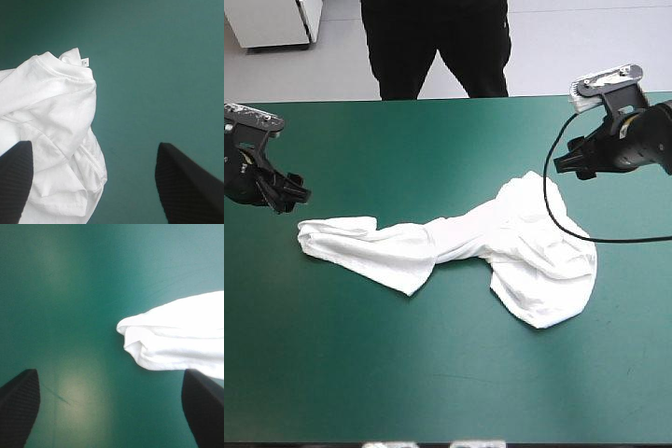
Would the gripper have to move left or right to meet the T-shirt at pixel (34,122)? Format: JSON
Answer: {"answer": "left"}
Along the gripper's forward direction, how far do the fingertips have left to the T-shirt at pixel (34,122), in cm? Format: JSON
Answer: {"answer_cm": 21}
